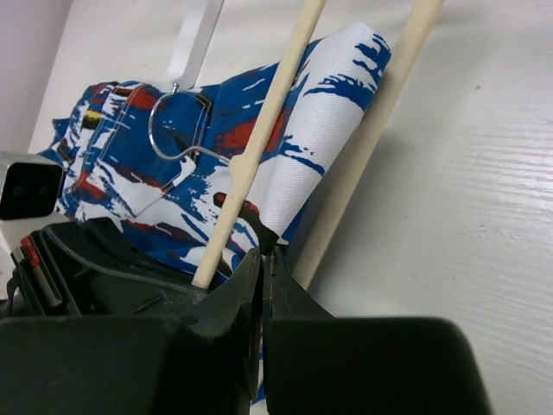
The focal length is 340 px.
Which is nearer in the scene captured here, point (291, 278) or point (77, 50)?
point (291, 278)

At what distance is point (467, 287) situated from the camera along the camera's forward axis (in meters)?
0.184

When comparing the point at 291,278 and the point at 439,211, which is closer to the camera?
the point at 291,278

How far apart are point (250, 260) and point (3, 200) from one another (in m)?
0.212

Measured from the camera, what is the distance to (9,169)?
229 mm

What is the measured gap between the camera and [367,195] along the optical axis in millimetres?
228

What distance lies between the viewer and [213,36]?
1.207 ft

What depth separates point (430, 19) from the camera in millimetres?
148

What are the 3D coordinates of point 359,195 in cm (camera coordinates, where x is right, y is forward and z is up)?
(5.5, 23.2, 1.0)

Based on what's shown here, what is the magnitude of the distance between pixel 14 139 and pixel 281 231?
844 millimetres

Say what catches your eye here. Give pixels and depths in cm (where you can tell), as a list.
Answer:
- trousers (302, 130): 14.1 cm
- wire hook (150, 124)

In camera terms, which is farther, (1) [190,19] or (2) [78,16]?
(2) [78,16]

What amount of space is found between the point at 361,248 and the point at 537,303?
3.76 inches

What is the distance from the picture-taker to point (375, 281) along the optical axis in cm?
21.5

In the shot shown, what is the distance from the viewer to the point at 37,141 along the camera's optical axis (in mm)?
666

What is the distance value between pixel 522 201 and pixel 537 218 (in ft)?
0.034

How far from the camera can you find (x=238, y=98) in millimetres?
261

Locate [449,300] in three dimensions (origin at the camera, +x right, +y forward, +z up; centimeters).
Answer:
(9.5, 18.8, -5.0)
